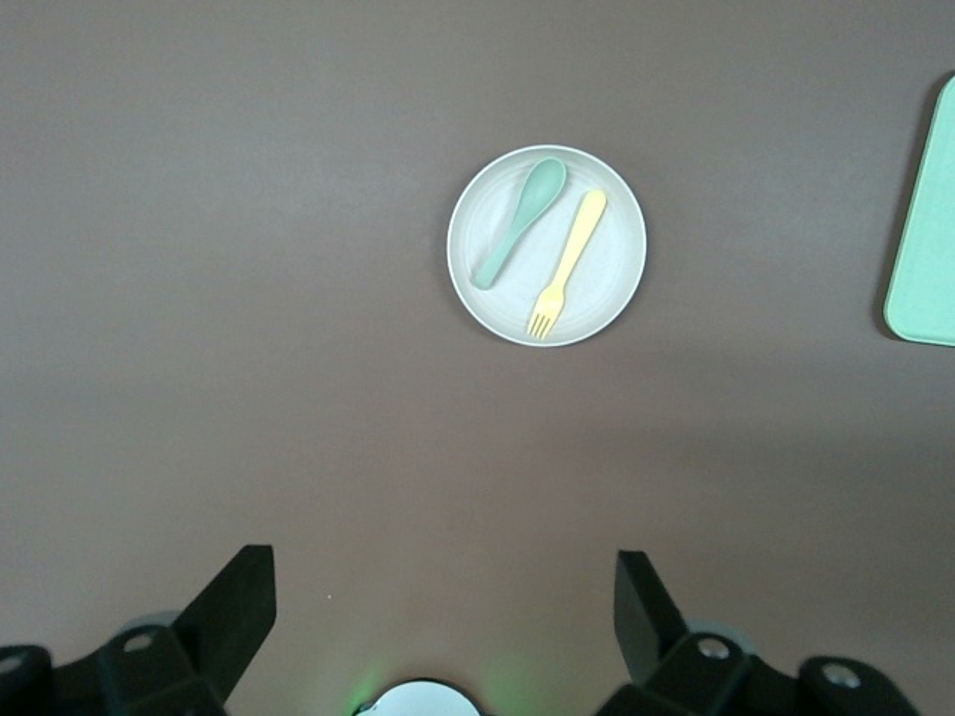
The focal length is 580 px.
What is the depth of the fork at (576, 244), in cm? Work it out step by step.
Real size ≈ 16.1 cm
Edges: (535, 335), (601, 192)
Size in pixels = √((601 - 535)² + (335 - 192)²) = 157 px
Distance from the camera = focal length · real size / size in pixels = 580 · 16.1 / 157 = 59.5 cm
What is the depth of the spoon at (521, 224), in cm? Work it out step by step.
Real size ≈ 14.3 cm
Edges: (489, 287), (556, 160)
Size in pixels = √((556 - 489)² + (287 - 160)²) = 144 px
Distance from the camera = focal length · real size / size in pixels = 580 · 14.3 / 144 = 57.6 cm
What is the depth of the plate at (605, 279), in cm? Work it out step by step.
Real size ≈ 20.5 cm
Edges: (546, 145), (546, 346)
Size in pixels = 346 - 145 = 201 px
Distance from the camera = focal length · real size / size in pixels = 580 · 20.5 / 201 = 59.2 cm
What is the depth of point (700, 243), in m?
0.597
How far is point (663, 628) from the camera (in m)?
0.115
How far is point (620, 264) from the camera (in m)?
0.599
